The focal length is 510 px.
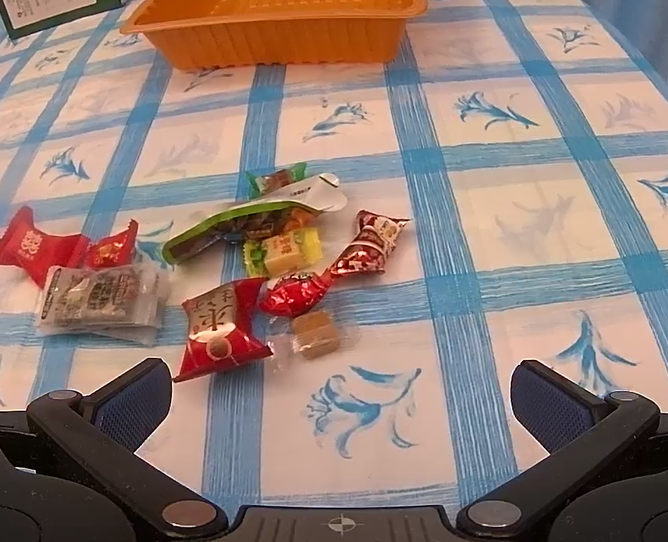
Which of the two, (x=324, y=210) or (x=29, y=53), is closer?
(x=324, y=210)

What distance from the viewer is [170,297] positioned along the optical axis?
0.299 metres

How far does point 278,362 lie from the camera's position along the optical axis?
259 mm

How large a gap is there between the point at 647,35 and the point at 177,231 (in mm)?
960

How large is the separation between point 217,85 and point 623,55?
380 millimetres

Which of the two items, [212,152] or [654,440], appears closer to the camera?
[654,440]

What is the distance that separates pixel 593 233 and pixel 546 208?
34 millimetres

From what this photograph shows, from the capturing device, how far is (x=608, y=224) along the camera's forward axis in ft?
0.946

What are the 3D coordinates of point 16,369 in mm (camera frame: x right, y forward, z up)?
(-198, 278, -64)

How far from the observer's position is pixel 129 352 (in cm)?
27.8

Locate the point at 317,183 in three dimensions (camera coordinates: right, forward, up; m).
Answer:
(-0.010, 0.303, 0.052)

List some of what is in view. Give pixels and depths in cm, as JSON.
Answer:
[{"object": "red square pack", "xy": [220, 329], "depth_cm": 24.3}, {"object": "little brown candy", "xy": [316, 342], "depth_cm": 25.8}]

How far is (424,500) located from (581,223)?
0.189m

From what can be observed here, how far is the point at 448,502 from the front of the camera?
0.682ft

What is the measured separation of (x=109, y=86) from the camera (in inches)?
18.48

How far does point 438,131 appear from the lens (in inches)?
14.20

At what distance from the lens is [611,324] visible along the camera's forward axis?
0.248 metres

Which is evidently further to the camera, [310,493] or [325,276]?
[325,276]
